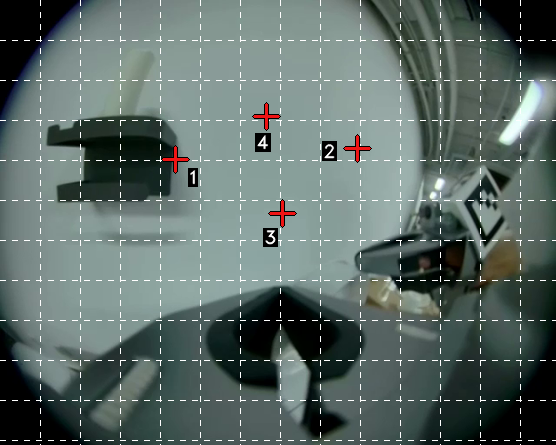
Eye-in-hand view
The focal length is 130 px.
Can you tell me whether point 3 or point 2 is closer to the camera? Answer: Point 3 is nearer the lens.
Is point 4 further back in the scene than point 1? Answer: Yes.
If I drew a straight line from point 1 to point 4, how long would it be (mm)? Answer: My estimate is 179 millimeters.
